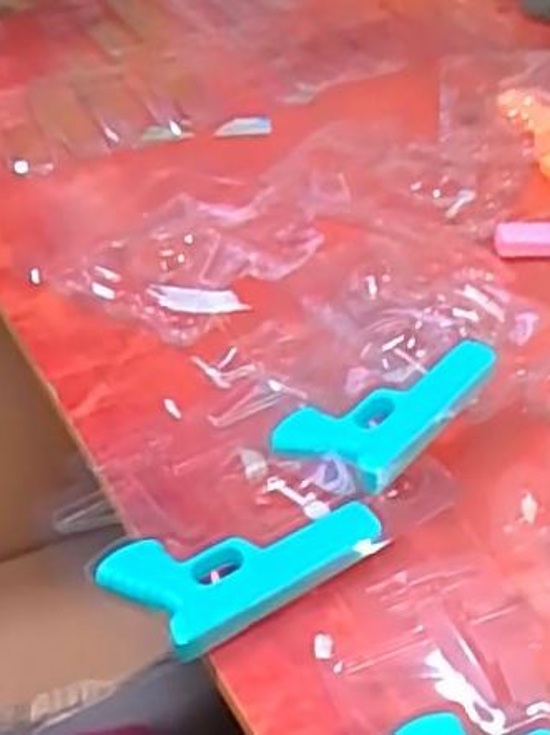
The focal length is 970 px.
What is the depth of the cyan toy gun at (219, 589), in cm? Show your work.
Opposite edges: (94, 582), (382, 530)
True span ~ 13.4 cm
Span in the image = sqrt((382 - 94)**2 + (582 - 530)**2) = 293 px
Distance = focal length * true span / span in the image = 970 * 13.4 / 293 = 44.4 cm
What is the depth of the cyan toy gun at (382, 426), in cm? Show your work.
Opposite edges: (271, 449), (496, 357)
True span ~ 12.2 cm
Span in the image = sqrt((496 - 271)**2 + (449 - 357)**2) = 243 px
Distance = focal length * true span / span in the image = 970 * 12.2 / 243 = 48.7 cm
